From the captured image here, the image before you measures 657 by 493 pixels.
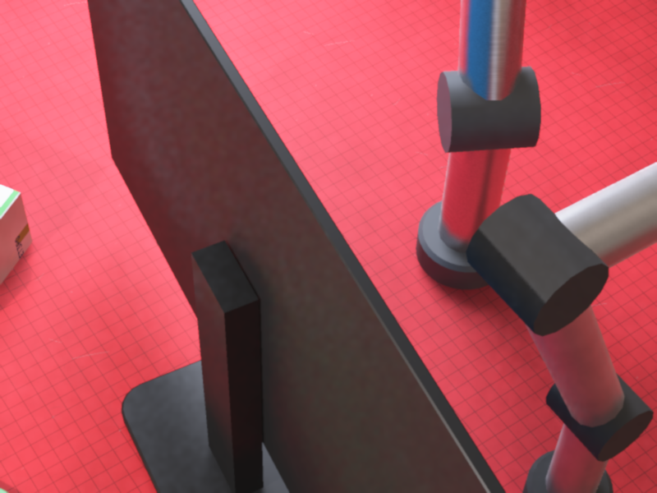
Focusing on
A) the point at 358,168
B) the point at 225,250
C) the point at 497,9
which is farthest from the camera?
the point at 358,168

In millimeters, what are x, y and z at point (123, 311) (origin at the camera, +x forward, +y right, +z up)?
(1221, -186, -59)

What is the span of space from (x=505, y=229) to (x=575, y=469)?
363mm

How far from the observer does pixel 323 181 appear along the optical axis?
1.320 metres

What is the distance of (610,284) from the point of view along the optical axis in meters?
1.254

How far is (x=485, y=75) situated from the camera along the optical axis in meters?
1.069

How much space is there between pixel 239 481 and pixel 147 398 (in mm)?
128

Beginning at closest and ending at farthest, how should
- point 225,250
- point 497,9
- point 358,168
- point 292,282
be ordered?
point 292,282 < point 225,250 < point 497,9 < point 358,168

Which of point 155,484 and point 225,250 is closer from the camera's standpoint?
point 225,250

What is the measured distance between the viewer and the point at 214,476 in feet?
3.650

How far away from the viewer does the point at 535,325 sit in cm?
72.1

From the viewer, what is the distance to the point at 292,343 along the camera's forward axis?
856mm

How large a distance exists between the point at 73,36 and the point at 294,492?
0.636 metres

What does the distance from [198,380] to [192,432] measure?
5.1 cm

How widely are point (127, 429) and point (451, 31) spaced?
580 mm

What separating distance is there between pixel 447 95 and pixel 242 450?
0.326m

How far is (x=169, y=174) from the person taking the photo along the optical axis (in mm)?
1020

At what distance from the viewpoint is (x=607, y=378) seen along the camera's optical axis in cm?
89.1

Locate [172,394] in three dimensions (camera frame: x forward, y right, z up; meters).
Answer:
(1.159, -0.134, -0.128)

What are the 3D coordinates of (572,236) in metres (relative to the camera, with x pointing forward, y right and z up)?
(0.727, 0.132, 0.006)

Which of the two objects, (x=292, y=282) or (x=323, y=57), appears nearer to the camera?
(x=292, y=282)

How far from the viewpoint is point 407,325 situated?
1.220 metres
